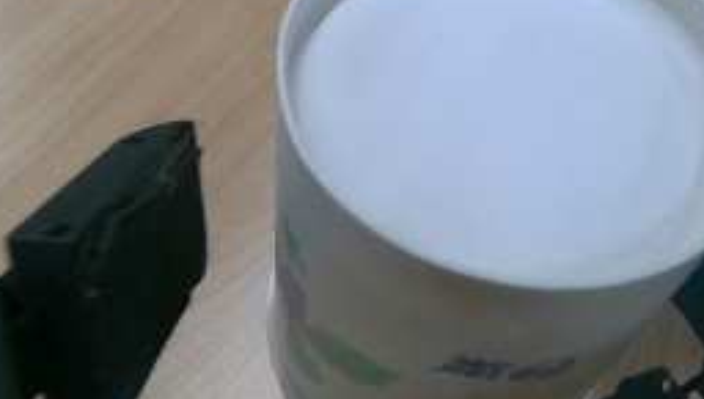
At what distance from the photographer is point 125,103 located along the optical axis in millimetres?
300

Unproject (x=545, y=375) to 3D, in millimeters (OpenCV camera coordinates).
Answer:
(28, 25, 85)

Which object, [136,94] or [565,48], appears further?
[136,94]

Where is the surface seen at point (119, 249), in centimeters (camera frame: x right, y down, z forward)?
(-3.2, 0.7, 8.5)

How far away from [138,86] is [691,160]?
28.2cm

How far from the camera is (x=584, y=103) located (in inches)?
3.21

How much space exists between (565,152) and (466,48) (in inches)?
0.83

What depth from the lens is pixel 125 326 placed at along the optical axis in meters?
0.088

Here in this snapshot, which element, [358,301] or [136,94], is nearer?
[358,301]

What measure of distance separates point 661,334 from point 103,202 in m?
0.227

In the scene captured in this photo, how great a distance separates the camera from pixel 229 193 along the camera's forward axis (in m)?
0.273

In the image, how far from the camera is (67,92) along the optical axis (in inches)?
11.97

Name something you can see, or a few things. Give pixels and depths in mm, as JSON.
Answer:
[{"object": "top paper cup", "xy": [521, 94], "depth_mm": 82}]

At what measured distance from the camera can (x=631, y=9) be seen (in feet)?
0.293

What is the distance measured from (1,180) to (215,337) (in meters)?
0.128

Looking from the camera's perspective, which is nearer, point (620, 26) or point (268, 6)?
point (620, 26)

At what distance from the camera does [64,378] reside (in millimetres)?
84

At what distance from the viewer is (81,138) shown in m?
0.289
